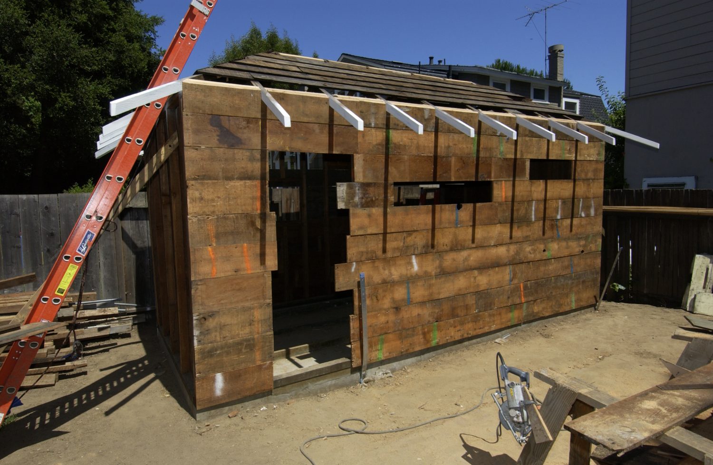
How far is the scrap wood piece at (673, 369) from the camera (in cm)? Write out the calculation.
Opposite edges: (660, 358), (690, 371)
Actual span ≈ 32.8 cm
Span in pixels = sqrt((690 - 660)^2 + (371 - 358)^2) = 33 px
Focal length ≈ 430 px
Depth = focal length * actual span / span in pixels = 430 * 32.8 / 33 = 427.4 cm
